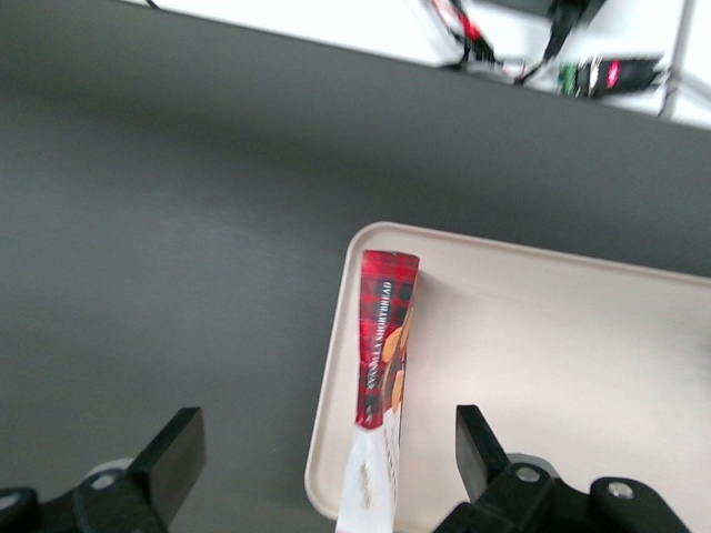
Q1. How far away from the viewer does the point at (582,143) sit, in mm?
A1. Roughly 402 mm.

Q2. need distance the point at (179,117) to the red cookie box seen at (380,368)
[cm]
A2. Roughly 32.0 cm.

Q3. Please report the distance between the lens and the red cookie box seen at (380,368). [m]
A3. Roughly 0.290 m.

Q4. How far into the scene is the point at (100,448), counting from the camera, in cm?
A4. Roughly 39.8 cm.

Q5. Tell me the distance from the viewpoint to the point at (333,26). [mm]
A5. Roughly 427 mm.

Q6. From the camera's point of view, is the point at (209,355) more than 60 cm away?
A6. No.

